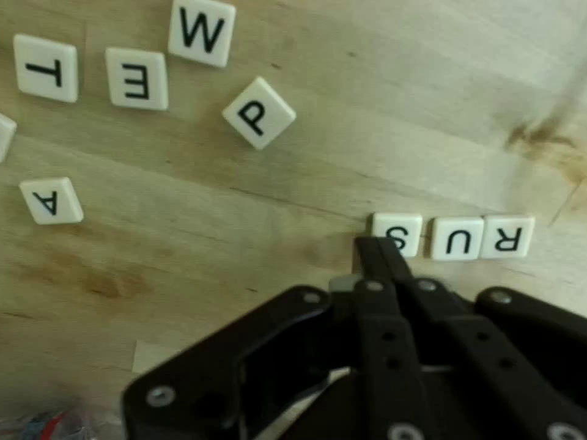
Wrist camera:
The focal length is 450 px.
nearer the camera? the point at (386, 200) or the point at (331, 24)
the point at (331, 24)

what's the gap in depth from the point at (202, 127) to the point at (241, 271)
3.3 cm

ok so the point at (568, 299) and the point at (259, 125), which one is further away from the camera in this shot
the point at (568, 299)

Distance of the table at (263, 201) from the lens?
17.6 cm

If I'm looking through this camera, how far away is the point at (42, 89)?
15.1 cm

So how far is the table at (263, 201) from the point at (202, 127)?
3.7 cm

